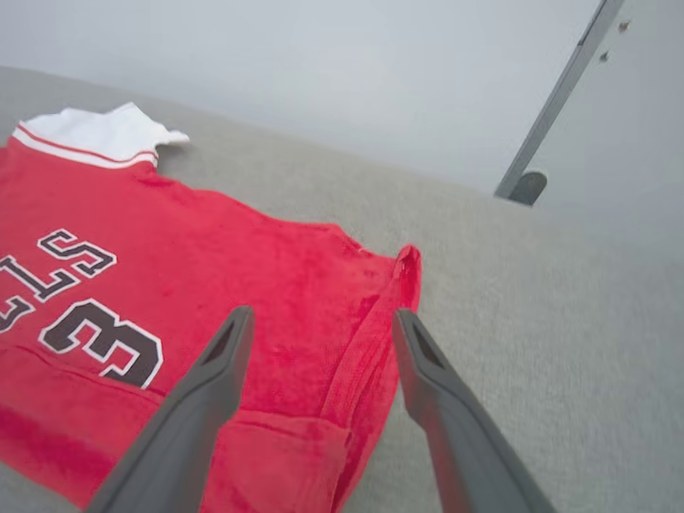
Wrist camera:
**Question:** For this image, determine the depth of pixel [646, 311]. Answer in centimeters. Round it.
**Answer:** around 30 cm

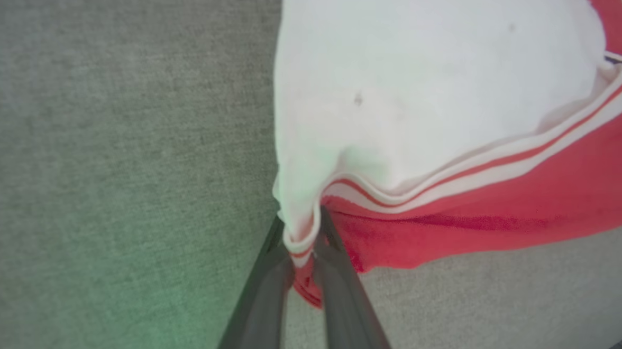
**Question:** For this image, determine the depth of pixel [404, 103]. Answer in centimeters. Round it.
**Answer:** around 8 cm

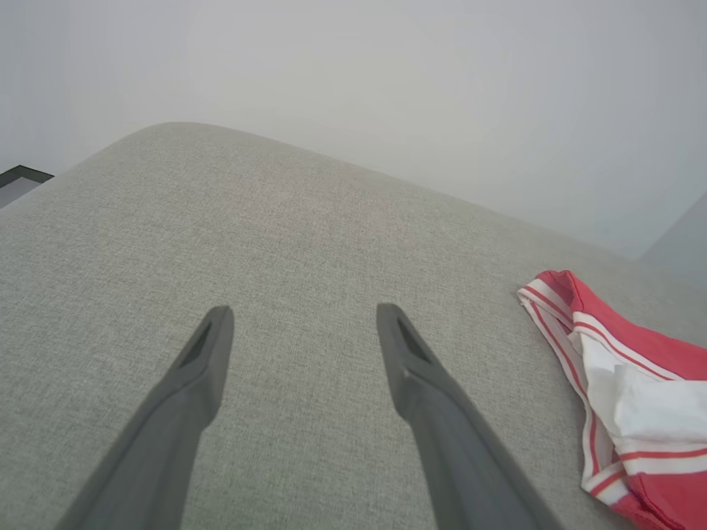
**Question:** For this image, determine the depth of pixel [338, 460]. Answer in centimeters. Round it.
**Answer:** around 17 cm

